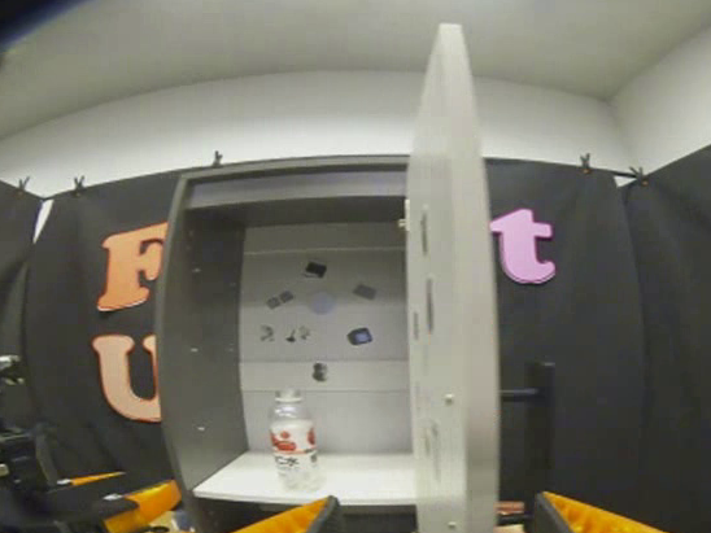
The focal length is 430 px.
From the viewpoint of this photo, point (253, 226) is 96.3 cm away.
Point (287, 307) and point (81, 279) differ in depth, and the closer of them is point (287, 307).
Out of point (335, 250) and point (174, 260), the one further from the camera is point (335, 250).
